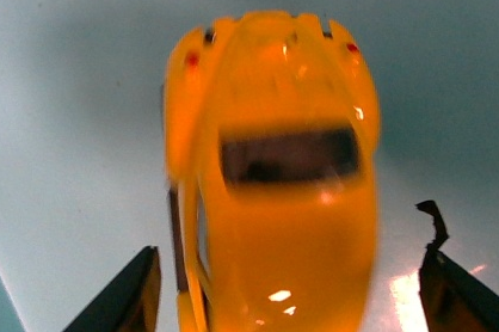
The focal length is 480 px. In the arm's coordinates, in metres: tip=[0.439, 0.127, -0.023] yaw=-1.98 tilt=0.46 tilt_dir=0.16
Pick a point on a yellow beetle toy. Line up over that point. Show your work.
Yellow beetle toy: pixel (273, 202)
Spot straight below the gripper: (279, 249)
Offset right in the picture ≈ 0.001 m
Offset up in the picture ≈ 0.015 m
Picture right, in the arm's axes = (cos(yaw), sin(yaw)) = (cos(-1.98), sin(-1.98)) = (-0.398, -0.917)
Picture up, in the arm's axes = (-sin(yaw), cos(yaw)) = (0.917, -0.398)
Move = offset right × picture right + offset up × picture up = 0.001 × (-0.398, -0.917) + 0.015 × (0.917, -0.398) = (0.013, -0.007) m
Target = tip + move = (0.439, 0.127) + (0.013, -0.007) = (0.452, 0.120) m
Distance to move = √(0.013² + (-0.007)²) = 0.015 m
Lined up already (within 0.02 m)? 0.015 < 0.02, so yes
